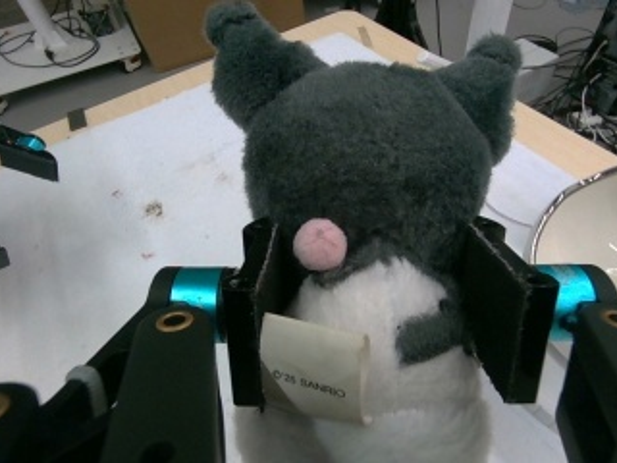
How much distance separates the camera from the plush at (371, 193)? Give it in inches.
2.9 inches.
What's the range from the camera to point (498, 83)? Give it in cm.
9.3 centimetres.
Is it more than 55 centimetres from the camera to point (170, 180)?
Nope.
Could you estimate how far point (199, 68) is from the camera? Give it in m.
0.591 metres.
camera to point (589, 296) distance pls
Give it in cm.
7.5 centimetres.
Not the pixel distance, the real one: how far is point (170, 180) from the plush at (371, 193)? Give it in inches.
15.3 inches.
